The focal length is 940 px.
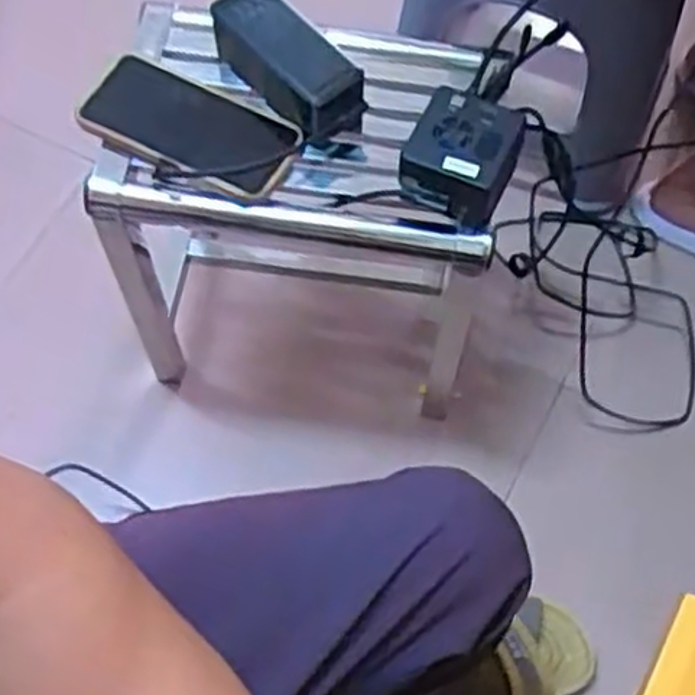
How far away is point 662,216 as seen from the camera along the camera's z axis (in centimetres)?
107.9

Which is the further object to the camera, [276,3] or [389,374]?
[389,374]

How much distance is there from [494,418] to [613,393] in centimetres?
12.9

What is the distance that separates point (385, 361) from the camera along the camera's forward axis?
103.0 cm

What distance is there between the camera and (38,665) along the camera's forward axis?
290 mm

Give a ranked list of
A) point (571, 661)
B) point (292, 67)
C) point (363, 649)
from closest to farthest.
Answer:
point (363, 649)
point (292, 67)
point (571, 661)

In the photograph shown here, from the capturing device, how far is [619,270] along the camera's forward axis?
99.4 centimetres

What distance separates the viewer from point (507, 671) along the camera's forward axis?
31.68 inches

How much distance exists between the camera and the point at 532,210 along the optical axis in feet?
3.58

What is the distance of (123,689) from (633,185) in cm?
92.0

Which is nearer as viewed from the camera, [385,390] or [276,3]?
[276,3]

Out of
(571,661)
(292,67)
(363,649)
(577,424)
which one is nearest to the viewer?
(363,649)

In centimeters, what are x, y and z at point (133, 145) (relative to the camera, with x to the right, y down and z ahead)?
(-16.3, -15.2, 74.6)

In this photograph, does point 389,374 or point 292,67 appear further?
point 389,374

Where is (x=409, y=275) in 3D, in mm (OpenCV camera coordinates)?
(64, -71, 954)

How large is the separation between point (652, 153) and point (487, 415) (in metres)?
0.34

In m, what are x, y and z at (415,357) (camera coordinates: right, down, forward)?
(0.075, 0.013, 1.017)

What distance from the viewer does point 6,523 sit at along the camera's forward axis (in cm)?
29.4

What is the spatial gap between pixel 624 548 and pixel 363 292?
0.39 meters

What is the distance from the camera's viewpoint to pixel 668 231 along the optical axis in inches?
42.54

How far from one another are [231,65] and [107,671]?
24.00 inches

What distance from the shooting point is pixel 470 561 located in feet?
1.88

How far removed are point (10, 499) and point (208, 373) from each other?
2.363 ft
